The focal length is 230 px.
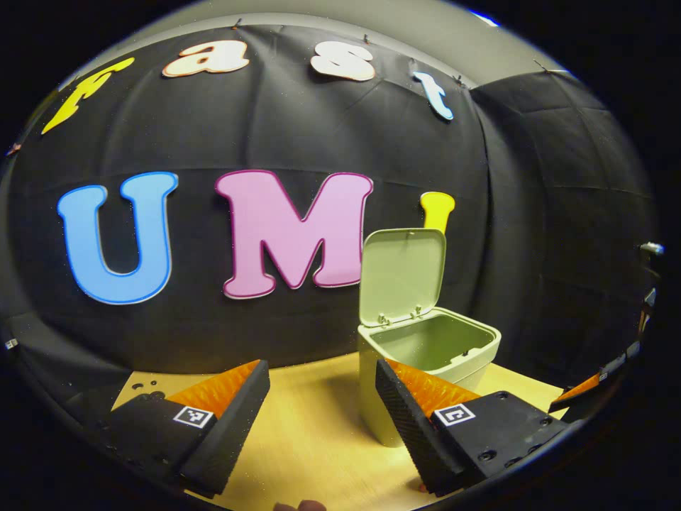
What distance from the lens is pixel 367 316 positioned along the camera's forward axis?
396mm

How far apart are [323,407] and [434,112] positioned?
3.595ft

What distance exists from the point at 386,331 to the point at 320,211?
0.311 meters

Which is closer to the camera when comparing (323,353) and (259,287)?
(259,287)

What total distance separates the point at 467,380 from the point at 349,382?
39.2cm

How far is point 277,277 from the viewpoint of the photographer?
1.571 feet

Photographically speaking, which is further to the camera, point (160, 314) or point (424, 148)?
point (424, 148)

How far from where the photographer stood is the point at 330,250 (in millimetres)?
514

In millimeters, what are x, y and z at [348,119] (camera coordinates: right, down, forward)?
(30, -384, 474)

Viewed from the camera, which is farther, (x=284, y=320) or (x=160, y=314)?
(x=284, y=320)

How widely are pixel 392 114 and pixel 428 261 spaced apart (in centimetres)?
49.0

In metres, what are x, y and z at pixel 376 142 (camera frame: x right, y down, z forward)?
(0.100, -0.334, 0.522)

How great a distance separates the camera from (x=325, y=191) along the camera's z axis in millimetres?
478

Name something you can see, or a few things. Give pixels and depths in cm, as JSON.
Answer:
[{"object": "bin", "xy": [422, 355], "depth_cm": 47.2}]

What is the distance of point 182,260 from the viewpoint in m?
0.367

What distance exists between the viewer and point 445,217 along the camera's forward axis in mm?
661

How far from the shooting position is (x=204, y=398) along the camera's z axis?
0.075 meters

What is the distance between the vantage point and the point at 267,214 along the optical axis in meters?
0.427
